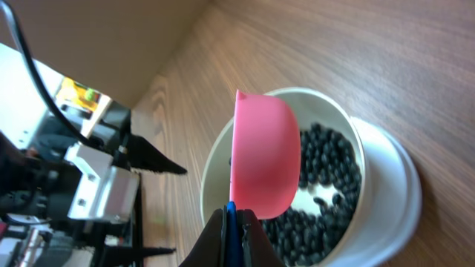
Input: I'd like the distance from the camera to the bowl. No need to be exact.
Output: 23 cm.
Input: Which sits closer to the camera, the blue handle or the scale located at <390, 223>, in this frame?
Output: The blue handle.
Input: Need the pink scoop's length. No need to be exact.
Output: 6 cm.
